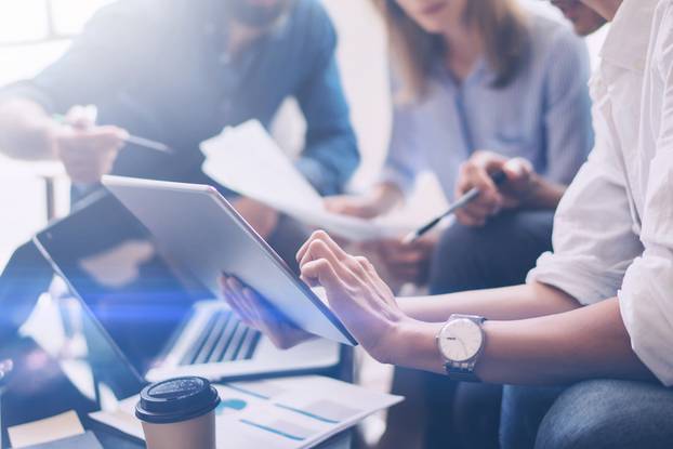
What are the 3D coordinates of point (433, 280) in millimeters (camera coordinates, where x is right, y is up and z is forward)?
(153, -89, 1120)

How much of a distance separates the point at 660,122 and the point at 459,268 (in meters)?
0.47

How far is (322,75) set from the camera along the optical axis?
67.6 inches

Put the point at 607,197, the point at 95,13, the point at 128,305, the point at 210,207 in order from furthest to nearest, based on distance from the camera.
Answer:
the point at 95,13, the point at 128,305, the point at 607,197, the point at 210,207

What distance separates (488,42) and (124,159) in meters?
0.80

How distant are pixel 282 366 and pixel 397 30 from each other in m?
0.91

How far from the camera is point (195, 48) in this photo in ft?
5.16

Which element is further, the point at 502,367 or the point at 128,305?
the point at 128,305

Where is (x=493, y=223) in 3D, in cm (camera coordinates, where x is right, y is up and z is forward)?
(23, 0, 105)

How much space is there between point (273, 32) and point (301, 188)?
686mm

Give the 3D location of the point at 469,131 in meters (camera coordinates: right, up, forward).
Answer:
(0.29, 0.20, 1.55)

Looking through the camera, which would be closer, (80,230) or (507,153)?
(80,230)

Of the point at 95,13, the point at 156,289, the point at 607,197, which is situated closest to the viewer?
the point at 607,197

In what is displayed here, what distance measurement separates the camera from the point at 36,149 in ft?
4.03

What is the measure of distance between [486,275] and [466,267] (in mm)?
31

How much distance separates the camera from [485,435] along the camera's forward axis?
92 cm

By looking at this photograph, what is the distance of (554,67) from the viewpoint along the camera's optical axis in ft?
4.51

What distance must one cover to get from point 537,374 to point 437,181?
1.04 m

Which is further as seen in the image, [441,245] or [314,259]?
[441,245]

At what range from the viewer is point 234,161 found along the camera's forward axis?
1006 millimetres

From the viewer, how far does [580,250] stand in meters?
0.80

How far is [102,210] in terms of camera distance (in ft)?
3.42

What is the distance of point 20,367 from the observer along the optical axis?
0.81m
